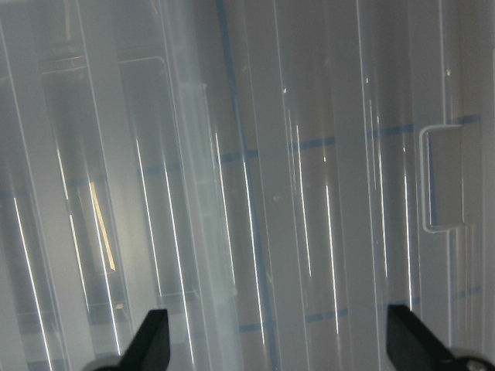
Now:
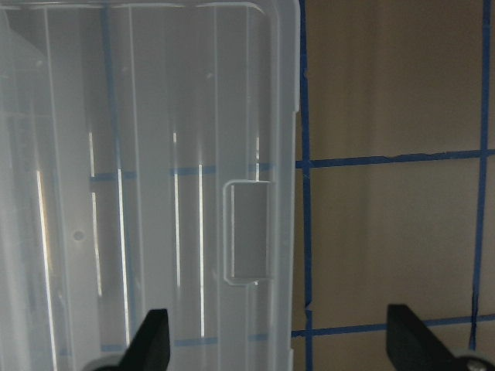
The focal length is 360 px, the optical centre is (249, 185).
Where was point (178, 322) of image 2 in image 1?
[307, 297]
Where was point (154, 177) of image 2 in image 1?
[277, 154]
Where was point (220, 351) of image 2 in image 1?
[350, 323]
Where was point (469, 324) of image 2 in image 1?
out of view
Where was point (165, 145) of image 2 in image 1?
[286, 121]
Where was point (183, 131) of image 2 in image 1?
[303, 105]
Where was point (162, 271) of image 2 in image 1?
[290, 247]
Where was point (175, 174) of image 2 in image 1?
[298, 149]
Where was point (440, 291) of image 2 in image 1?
out of view
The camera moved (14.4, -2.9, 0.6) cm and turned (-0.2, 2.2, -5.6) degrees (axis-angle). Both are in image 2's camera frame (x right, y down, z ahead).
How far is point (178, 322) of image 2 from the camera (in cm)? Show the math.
In image 1: (307, 297)
Lens distortion: small
Corrected for the turn = (307, 297) rotated by (0.2, -2.2, 5.6) degrees = (282, 300)
Disparity in x = 282 - 178 = 104 px
Pixels from centre = 282 - 249 = 33 px
Depth = (focal length × move right - pixels from centre × move ahead) / disparity = (360 × 14.4 - 33 × 0.6) / 104 = (5184 - 19.8) / 104 = 5164.2 / 104 = 49.7 cm
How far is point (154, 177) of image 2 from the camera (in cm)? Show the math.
In image 1: (277, 154)
Lens distortion: small
Corrected for the turn = (277, 154) rotated by (0.2, -2.2, 5.6) degrees = (266, 155)
Disparity in x = 266 - 154 = 112 px
Pixels from centre = 266 - 249 = 17 px
Depth = (focal length × move right - pixels from centre × move ahead) / disparity = (360 × 14.4 - 17 × 0.6) / 112 = (5184 - 10.2) / 112 = 5173.8 / 112 = 46.2 cm
